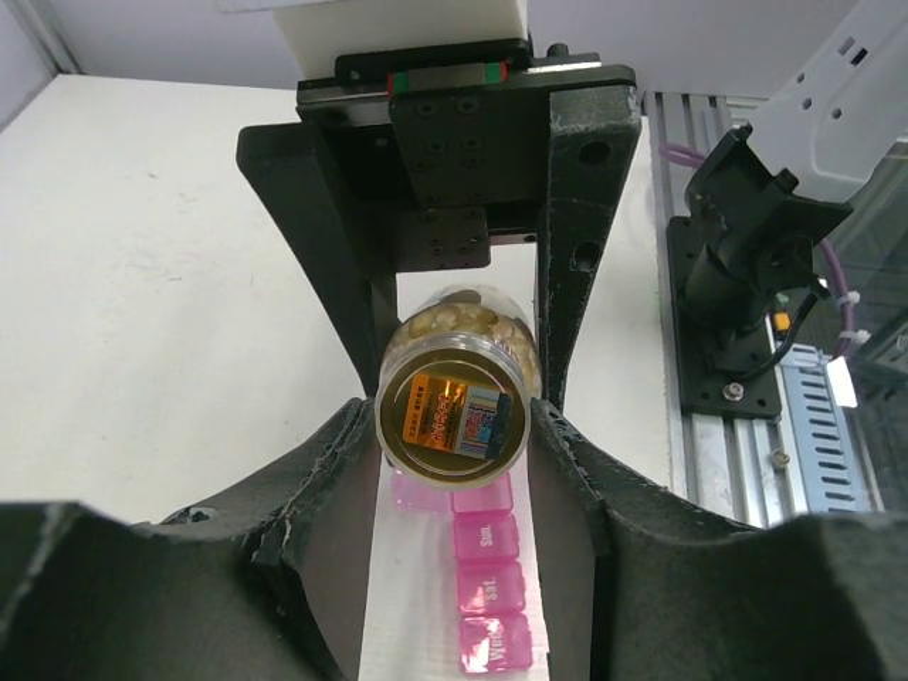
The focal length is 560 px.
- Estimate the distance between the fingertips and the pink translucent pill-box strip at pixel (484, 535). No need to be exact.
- roughly 8 in
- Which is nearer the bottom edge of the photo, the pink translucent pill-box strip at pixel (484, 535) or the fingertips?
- the pink translucent pill-box strip at pixel (484, 535)
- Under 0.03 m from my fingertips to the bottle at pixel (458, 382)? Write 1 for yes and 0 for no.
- 1
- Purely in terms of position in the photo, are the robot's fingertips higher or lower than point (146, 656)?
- higher
